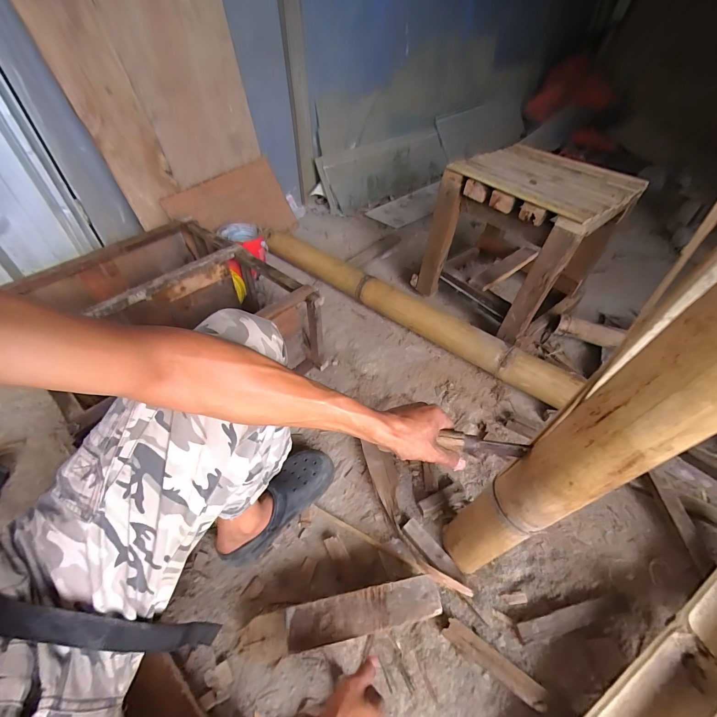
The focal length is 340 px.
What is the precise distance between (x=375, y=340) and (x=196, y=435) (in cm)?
71.4

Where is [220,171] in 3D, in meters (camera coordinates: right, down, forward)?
(-0.486, -0.657, 1.190)

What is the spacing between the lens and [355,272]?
1120 mm

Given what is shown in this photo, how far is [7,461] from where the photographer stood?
792 millimetres

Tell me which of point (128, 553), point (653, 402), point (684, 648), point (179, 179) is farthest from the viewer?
point (179, 179)

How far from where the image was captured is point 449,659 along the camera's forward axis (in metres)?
0.571

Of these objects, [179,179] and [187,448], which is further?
[179,179]

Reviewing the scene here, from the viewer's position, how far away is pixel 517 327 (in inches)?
36.72

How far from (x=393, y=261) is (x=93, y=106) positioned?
1000 mm

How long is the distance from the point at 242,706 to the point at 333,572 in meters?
0.227

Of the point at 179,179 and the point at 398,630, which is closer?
the point at 398,630

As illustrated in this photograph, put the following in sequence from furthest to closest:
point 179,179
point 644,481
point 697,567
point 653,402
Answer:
1. point 179,179
2. point 644,481
3. point 697,567
4. point 653,402

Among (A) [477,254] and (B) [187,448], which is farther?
(A) [477,254]

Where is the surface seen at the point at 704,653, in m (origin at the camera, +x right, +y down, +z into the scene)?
(0.526, 0.449, 0.515)

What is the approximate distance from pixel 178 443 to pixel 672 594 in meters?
0.848

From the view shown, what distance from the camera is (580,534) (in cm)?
67.4

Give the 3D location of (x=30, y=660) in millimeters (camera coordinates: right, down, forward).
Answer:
(-276, 255, 285)

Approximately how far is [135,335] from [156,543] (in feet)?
0.738

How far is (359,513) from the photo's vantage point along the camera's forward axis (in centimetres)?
73.0

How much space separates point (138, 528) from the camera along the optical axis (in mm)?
344

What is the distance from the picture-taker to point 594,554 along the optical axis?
2.138 ft

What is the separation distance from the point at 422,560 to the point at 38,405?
103.1cm

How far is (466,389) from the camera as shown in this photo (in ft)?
2.983
